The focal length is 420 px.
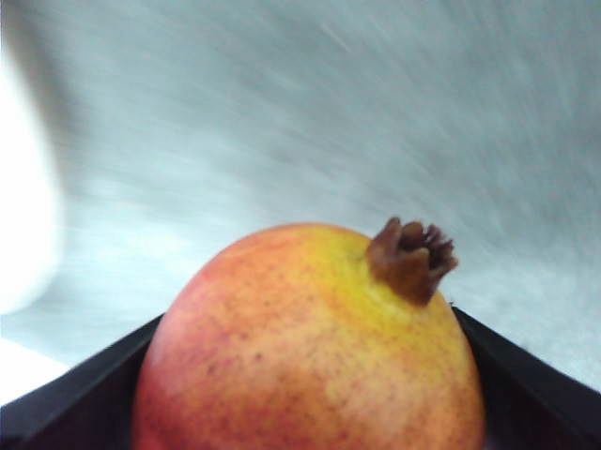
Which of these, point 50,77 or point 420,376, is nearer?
point 420,376

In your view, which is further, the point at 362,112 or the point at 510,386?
the point at 362,112

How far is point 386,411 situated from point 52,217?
0.588 ft

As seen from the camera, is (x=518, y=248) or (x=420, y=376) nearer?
(x=420, y=376)

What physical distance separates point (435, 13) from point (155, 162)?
4.37 inches

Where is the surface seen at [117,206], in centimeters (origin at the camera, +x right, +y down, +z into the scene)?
(-8.1, -0.7, 18.1)

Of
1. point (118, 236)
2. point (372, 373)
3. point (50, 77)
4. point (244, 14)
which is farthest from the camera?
point (118, 236)

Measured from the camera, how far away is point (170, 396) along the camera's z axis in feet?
0.24

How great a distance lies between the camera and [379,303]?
0.08 meters

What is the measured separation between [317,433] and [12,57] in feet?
0.57

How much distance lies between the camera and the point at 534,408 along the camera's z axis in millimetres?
71

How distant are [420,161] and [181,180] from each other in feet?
0.29

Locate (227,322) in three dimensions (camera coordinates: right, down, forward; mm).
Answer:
(-14, 18, 76)

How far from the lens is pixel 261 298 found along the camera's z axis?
7.8cm

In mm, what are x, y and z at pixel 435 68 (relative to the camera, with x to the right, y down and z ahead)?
(36, -44, 121)

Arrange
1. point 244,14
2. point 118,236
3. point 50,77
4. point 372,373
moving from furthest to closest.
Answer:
point 118,236 → point 50,77 → point 244,14 → point 372,373

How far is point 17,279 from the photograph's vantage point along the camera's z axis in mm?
210

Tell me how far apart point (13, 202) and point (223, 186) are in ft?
0.33

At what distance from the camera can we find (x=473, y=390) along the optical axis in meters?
0.08

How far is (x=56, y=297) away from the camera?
0.22m

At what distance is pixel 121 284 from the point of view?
0.20m

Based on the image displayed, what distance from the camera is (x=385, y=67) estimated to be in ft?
0.41

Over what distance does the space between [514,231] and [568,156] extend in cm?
2.7
